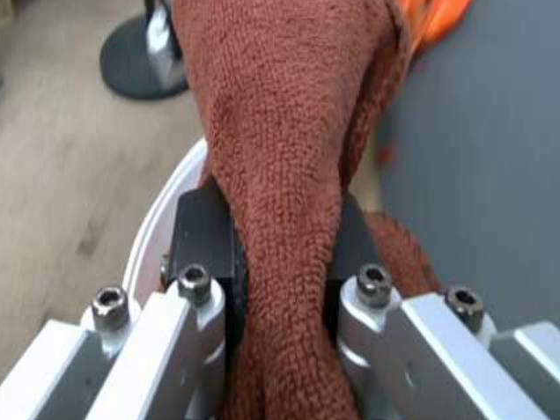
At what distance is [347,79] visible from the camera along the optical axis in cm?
12.6

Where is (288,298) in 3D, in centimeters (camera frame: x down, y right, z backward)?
(1.5, 0.2, -9.8)

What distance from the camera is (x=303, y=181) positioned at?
0.108 meters

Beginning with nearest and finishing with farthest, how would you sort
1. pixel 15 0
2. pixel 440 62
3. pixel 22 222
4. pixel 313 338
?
pixel 313 338
pixel 440 62
pixel 22 222
pixel 15 0

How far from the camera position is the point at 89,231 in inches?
39.89

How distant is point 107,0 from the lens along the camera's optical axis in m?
1.583

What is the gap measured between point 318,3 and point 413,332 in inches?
3.21

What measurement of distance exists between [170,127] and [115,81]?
247 mm

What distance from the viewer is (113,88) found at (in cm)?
128.1

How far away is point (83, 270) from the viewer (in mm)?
954

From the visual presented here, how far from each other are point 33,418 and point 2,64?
1627mm

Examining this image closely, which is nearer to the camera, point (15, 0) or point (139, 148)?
point (139, 148)

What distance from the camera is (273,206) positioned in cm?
10.5

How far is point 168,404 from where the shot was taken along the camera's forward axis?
0.073 meters

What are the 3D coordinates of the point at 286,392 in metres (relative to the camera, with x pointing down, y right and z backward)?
(0.028, 0.001, -0.092)

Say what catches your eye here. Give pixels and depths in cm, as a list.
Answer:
- towel (280,116): 11.3 cm

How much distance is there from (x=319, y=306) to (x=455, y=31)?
201 millimetres

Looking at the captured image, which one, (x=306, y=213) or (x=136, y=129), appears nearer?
(x=306, y=213)
